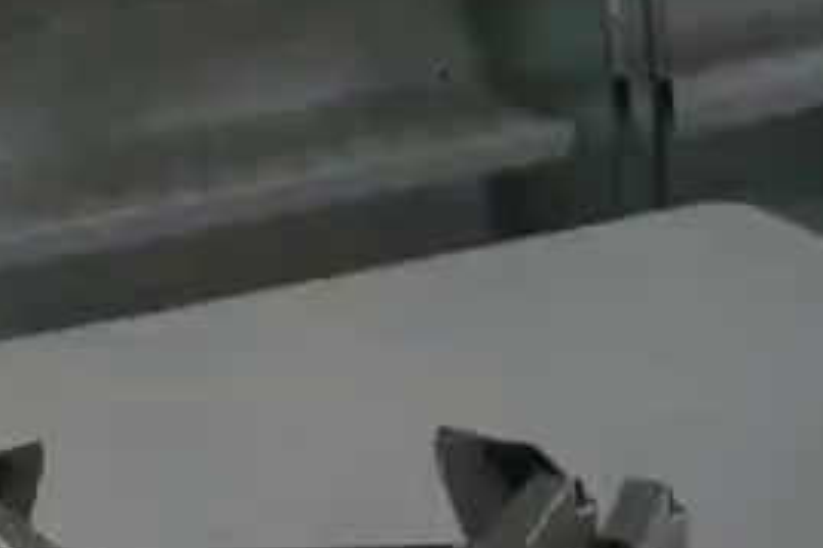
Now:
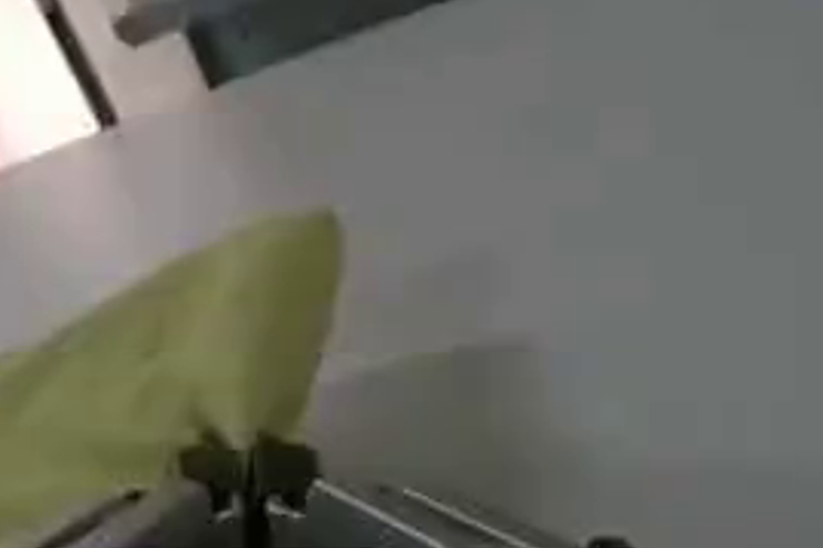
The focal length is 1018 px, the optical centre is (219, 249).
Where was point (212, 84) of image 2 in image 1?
out of view
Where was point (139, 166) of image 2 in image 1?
out of view
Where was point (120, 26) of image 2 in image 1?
out of view
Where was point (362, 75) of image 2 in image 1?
out of view
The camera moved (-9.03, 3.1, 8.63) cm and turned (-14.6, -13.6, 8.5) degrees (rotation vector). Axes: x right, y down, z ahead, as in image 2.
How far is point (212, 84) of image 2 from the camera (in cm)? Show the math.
In image 1: out of view, so can't triangulate
Depth by eye ≈ 153.0 cm
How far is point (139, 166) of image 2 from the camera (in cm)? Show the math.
In image 1: out of view, so can't triangulate
Depth by eye ≈ 53.6 cm
